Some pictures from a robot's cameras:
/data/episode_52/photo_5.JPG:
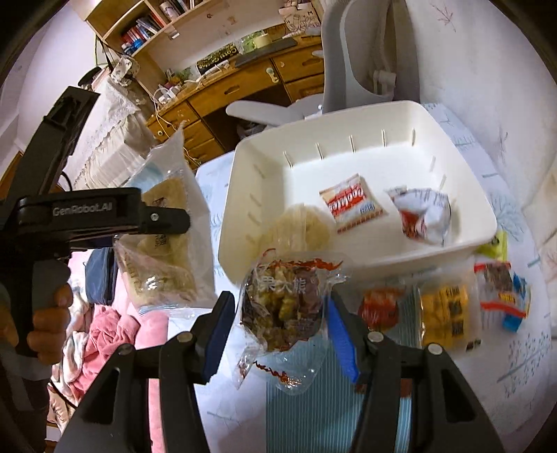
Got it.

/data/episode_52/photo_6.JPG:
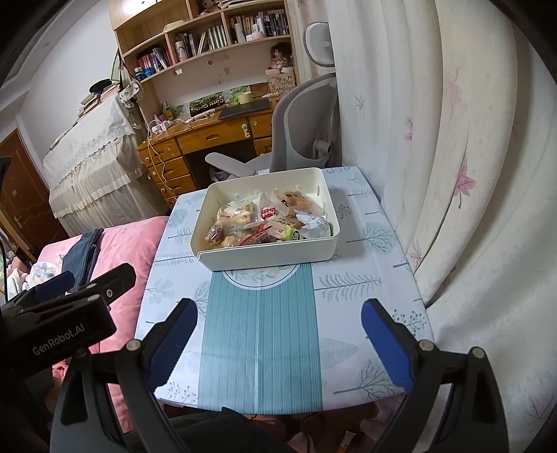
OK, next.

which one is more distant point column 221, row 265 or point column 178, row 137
Point column 178, row 137.

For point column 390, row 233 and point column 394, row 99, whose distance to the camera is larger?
Point column 390, row 233.

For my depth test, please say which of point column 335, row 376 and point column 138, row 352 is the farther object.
Point column 335, row 376.

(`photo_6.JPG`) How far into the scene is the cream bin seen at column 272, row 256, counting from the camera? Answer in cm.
~44.1 cm.

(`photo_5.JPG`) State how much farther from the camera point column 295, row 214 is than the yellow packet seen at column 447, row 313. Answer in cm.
~11.1 cm.

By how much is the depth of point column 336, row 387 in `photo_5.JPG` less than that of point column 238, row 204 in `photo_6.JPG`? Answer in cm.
36.6 cm.

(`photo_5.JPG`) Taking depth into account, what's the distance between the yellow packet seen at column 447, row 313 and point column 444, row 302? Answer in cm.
~1.2 cm.

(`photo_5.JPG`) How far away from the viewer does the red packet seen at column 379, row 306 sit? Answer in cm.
~20.3 cm.

